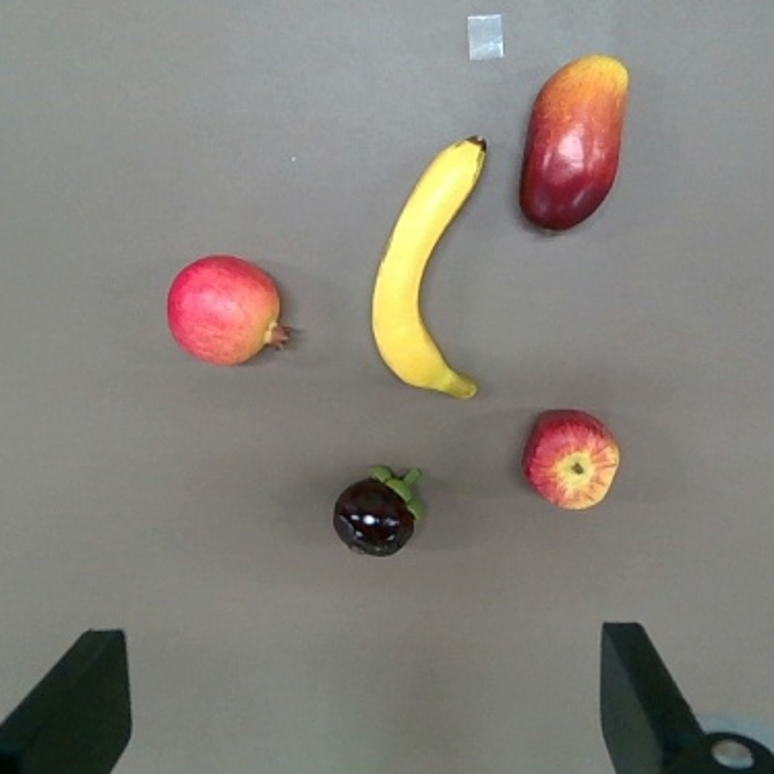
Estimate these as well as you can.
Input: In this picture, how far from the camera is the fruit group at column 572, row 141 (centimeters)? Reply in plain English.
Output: Measured from the camera, the fruit group at column 572, row 141 is 52.6 cm away.
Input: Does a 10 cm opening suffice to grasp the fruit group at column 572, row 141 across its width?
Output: yep
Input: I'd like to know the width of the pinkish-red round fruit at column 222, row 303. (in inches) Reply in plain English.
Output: To fit around the pinkish-red round fruit at column 222, row 303, the fingers should spread 3.0 in.
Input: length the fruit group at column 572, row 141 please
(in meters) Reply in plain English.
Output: Along its longest axis, the fruit group at column 572, row 141 measures 0.113 m.
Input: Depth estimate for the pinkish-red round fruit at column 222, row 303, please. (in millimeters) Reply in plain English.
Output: The pinkish-red round fruit at column 222, row 303 sits 545 mm from the camera.
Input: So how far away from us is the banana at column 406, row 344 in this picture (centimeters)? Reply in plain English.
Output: The estimated depth of the banana at column 406, row 344 from the camera is 57.8 cm.
